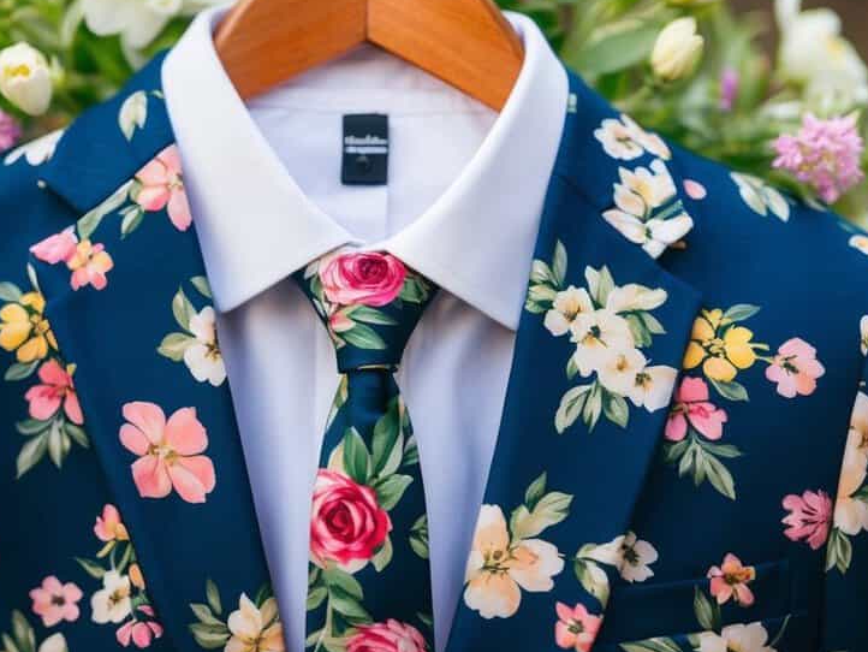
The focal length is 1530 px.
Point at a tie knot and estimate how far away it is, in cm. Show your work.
Pixel: (366, 306)
Endpoints: (320, 258), (406, 345)
Apparent span = sqrt((406 - 320)^2 + (345 - 258)^2) = 122 px
True span ≈ 4.9 cm
Depth = focal length * true span / apparent span = 1530 * 4.9 / 122 = 61.5 cm
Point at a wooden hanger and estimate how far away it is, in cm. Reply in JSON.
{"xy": [367, 3], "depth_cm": 65.0}
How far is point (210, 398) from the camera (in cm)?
59.2
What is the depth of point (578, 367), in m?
0.61
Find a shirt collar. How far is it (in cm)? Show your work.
Pixel: (301, 231)
Endpoints: (183, 171), (544, 200)
Apparent span = sqrt((544 - 183)^2 + (200 - 171)^2) = 362 px
True span ≈ 14.6 cm
Depth = focal length * true span / apparent span = 1530 * 14.6 / 362 = 61.7 cm
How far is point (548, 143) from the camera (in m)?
0.63
